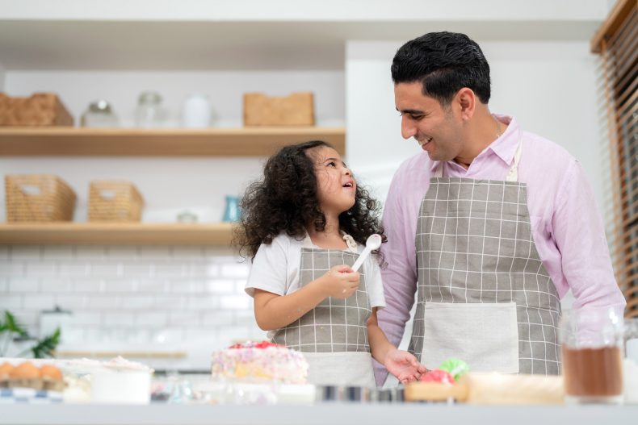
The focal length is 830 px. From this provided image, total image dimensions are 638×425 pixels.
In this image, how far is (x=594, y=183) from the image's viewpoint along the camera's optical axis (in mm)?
3873

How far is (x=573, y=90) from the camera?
13.2 feet

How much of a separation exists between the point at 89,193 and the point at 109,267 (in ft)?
1.52

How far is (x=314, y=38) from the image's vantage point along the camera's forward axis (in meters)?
4.15

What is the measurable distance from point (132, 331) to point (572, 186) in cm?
283

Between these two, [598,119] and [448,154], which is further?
[598,119]

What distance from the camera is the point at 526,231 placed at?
2.04 metres

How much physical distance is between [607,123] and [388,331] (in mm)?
2183

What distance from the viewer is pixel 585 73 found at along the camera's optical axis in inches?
159

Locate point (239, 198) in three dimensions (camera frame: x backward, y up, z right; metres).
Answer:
(-4.19, 0.07, -0.40)

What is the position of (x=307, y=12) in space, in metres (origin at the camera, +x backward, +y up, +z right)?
(-3.96, 0.95, -0.06)

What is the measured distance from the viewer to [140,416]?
2.85 ft

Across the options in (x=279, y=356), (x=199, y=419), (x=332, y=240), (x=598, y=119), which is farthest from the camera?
(x=598, y=119)

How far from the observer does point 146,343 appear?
14.0 ft

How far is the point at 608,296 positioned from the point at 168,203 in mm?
2942

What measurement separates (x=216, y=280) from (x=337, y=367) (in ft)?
8.58

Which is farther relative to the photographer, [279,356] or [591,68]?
[591,68]

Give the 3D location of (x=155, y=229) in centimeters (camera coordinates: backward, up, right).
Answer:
(-401, -8, -79)

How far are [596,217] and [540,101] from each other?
211 cm

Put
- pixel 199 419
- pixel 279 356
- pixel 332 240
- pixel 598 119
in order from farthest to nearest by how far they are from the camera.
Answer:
pixel 598 119
pixel 332 240
pixel 279 356
pixel 199 419

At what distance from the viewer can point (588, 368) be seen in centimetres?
97

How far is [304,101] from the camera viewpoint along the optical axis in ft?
13.7

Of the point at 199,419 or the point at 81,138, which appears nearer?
the point at 199,419
